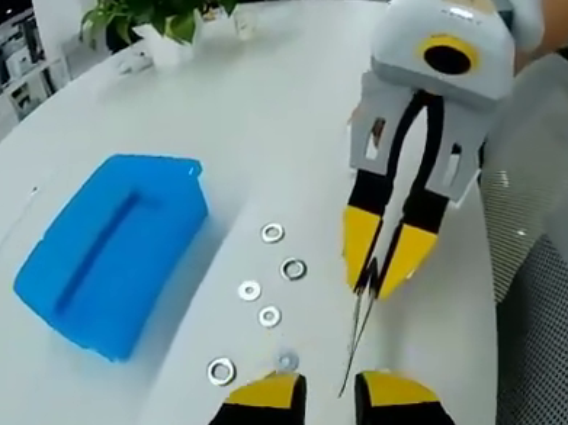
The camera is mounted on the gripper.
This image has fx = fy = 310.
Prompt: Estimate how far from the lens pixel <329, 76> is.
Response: Roughly 47.9 centimeters.

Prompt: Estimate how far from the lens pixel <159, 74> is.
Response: Roughly 61.4 centimeters.

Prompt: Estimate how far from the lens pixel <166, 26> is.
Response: Roughly 52.5 centimeters.

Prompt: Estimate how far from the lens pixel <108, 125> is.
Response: Roughly 46.1 centimeters.

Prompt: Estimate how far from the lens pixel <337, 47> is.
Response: Roughly 61.1 centimeters.

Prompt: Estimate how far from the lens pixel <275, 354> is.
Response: Roughly 17.8 centimeters.

